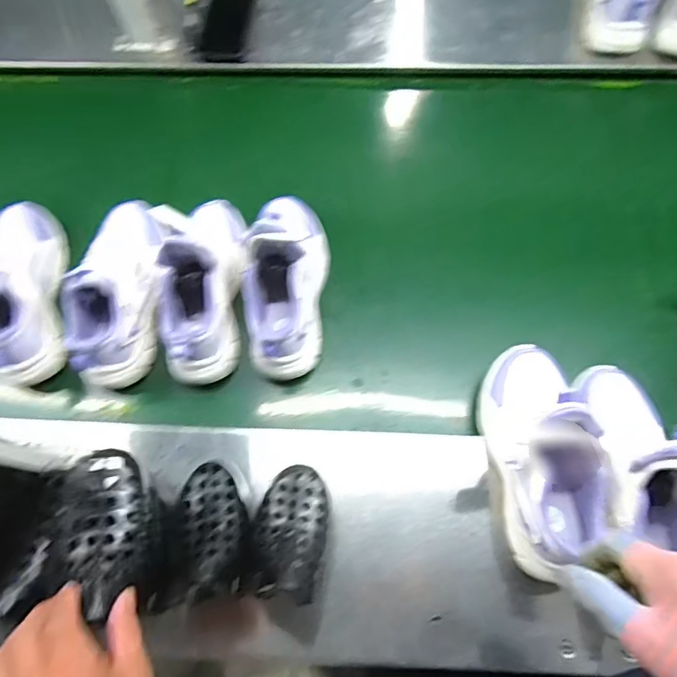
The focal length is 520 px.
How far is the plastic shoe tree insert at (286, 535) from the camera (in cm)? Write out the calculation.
Opposite edges: (303, 465), (284, 593)
True size across the view ≈ 12.3 cm
Size in the image = √((303 - 284)² + (593 - 465)²) = 129 px
Depth = focal length × true size / size in the image = 520 × 12.3 / 129 = 49.6 cm
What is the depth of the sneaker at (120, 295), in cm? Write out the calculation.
Opposite edges: (125, 202), (108, 389)
True size across the view ≈ 23.5 cm
Size in the image = √((125 - 108)² + (389 - 202)²) = 188 px
Depth = focal length × true size / size in the image = 520 × 23.5 / 188 = 65.0 cm
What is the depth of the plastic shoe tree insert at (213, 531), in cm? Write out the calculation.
Opposite edges: (210, 461), (219, 592)
True size across the view ≈ 12.9 cm
Size in the image = √((219 - 210)² + (592 - 461)²) = 131 px
Depth = focal length × true size / size in the image = 520 × 12.9 / 131 = 51.2 cm
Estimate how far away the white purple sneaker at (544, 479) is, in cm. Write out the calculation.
Opposite edges: (518, 345), (573, 562)
True size across the view ≈ 23.1 cm
Size in the image = √((573 - 518)² + (562 - 345)²) = 224 px
Depth = focal length × true size / size in the image = 520 × 23.1 / 224 = 53.6 cm
